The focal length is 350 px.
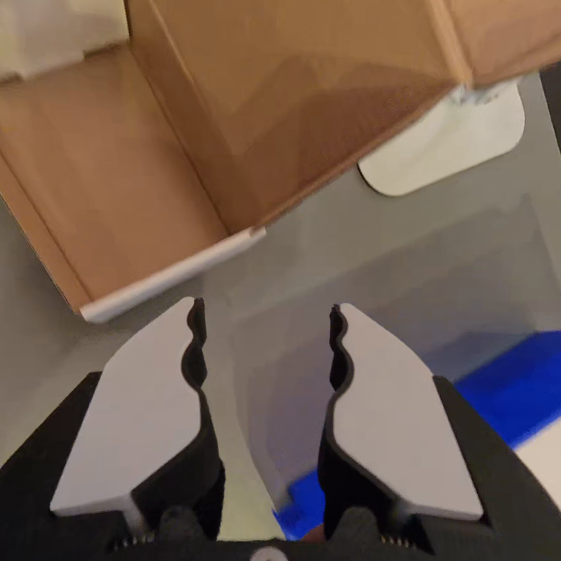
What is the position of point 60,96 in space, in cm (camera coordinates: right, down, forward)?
(-13.5, -10.8, 22.6)

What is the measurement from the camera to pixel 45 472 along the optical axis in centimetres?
5.9

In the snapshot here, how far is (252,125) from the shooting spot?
7.10 inches

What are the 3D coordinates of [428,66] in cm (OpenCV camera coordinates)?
(4.3, -6.1, 11.7)

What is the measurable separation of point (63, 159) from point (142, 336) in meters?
0.176

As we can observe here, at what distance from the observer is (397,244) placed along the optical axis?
0.285 m

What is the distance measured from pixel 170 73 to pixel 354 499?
23.4cm

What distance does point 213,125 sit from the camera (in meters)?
0.204

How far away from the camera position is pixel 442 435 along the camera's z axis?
71 mm

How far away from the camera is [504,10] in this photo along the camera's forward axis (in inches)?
4.63

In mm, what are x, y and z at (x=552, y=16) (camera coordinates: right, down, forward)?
(81, -77, 122)

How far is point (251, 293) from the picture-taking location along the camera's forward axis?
0.246 m

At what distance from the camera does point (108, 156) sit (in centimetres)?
22.9

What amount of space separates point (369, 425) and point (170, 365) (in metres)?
0.052

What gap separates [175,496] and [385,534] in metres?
0.041

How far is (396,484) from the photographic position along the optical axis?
0.060 meters
